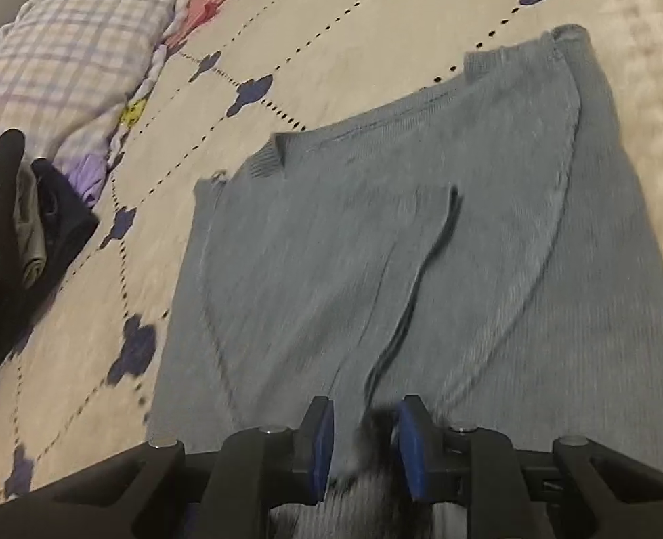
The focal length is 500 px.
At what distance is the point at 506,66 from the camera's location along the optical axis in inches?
9.74

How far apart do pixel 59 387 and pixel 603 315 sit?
1.429 ft

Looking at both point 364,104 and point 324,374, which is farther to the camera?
point 364,104

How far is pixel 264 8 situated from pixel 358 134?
463 millimetres

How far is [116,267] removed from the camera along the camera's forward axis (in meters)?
0.459

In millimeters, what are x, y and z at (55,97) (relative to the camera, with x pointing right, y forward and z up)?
(-449, 696, 279)

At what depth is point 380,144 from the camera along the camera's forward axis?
29.4cm

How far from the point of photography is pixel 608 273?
6.52 inches

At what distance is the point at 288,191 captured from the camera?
31.2 centimetres

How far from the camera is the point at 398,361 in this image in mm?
198

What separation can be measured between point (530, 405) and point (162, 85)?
2.521 feet

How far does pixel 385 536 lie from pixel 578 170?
0.539 ft

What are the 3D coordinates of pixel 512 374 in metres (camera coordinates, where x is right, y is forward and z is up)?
(0.064, 0.169, -0.038)

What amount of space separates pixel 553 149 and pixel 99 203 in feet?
1.895

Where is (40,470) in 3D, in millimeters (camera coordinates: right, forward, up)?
(-254, 358, -170)

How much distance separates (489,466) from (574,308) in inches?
4.33

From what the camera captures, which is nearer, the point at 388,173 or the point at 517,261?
the point at 517,261

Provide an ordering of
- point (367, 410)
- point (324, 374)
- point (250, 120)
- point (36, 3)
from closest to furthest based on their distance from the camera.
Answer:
point (367, 410) → point (324, 374) → point (250, 120) → point (36, 3)

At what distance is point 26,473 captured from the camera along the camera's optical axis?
1.221ft

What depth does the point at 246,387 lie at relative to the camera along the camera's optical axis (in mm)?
234

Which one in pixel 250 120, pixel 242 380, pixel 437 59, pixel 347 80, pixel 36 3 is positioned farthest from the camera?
pixel 36 3

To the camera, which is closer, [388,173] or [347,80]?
[388,173]

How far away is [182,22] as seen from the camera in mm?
856
